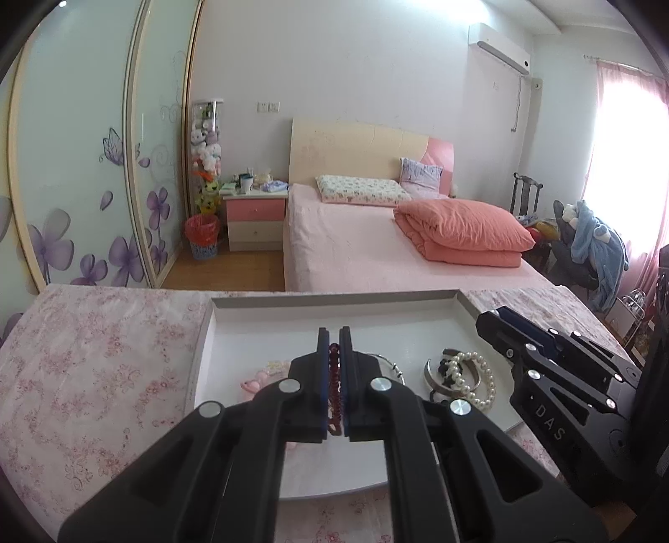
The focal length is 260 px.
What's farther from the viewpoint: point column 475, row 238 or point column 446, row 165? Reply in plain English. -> point column 446, row 165
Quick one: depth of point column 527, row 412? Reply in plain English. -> 0.2 ft from the camera.
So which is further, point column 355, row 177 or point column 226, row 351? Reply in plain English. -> Point column 355, row 177 is further.
